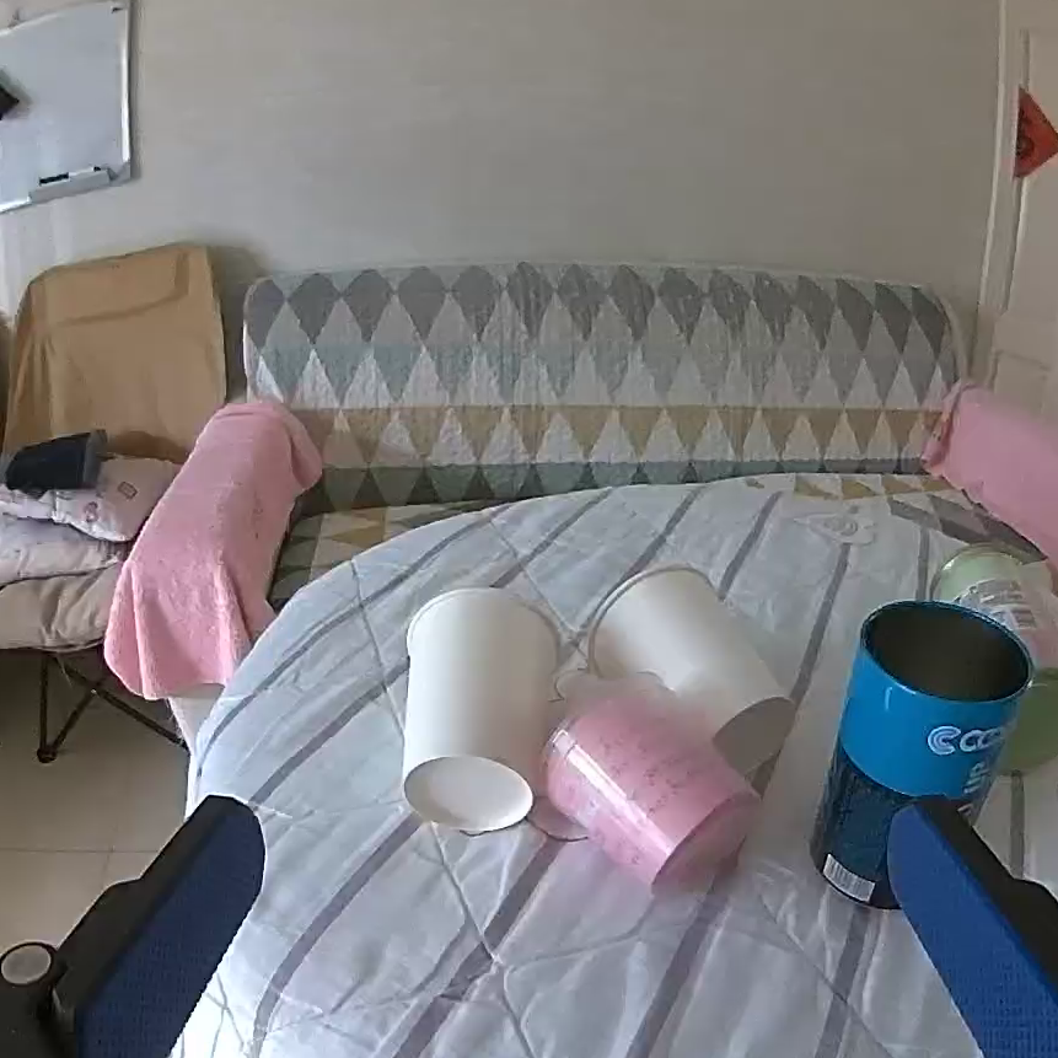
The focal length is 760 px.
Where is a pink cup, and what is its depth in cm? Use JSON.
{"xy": [632, 763], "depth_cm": 26.6}
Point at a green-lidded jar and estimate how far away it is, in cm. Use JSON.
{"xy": [987, 580], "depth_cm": 37.0}
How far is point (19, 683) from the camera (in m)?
1.408
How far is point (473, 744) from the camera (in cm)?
27.7
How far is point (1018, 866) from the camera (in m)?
0.271
